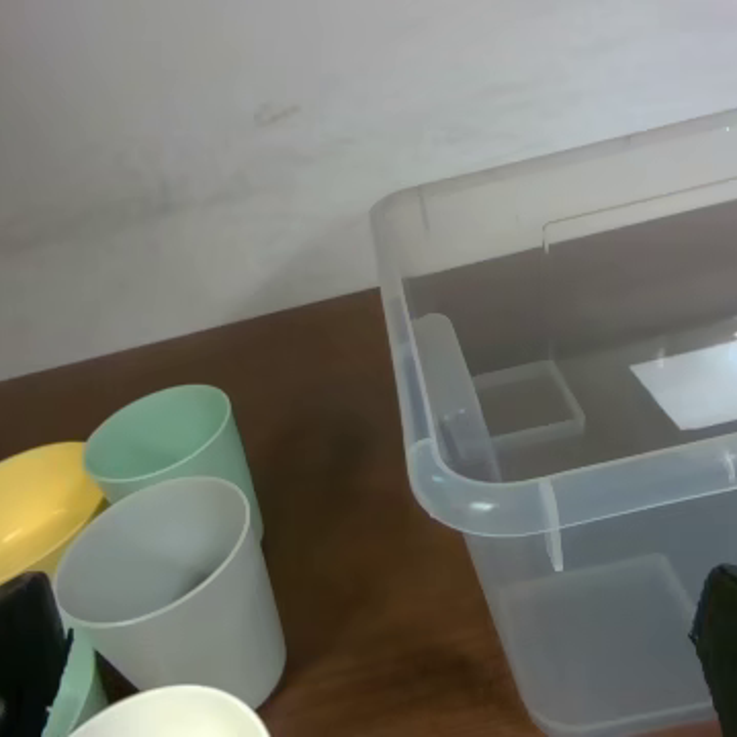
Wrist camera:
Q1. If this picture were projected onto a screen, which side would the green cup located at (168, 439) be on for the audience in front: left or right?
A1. left

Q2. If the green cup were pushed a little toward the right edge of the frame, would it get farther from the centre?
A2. no

